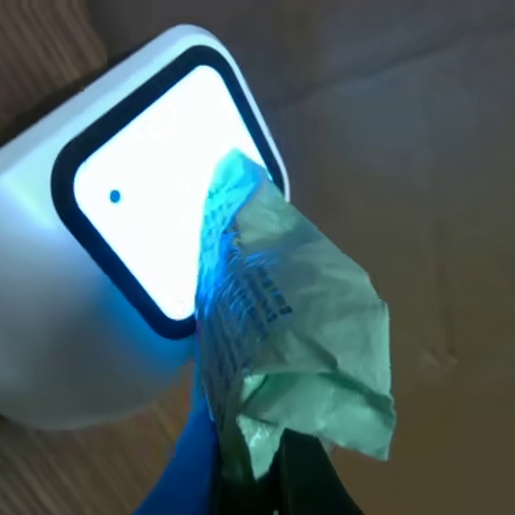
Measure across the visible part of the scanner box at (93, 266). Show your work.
Real span ≈ 8.5 cm
Edge pixels: (12, 140), (170, 385)
Span in pixels = sqrt((170 - 12)^2 + (385 - 140)^2) = 292 px
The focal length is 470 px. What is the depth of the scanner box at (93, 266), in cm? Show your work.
Distance = focal length * real span / span in pixels = 470 * 8.5 / 292 = 13.7 cm
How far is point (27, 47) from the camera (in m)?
0.204
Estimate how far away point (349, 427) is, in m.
0.080
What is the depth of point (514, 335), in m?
0.214
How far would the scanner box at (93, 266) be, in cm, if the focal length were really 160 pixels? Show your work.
Distance = focal length * real span / span in pixels = 160 * 8.5 / 292 = 4.7 cm
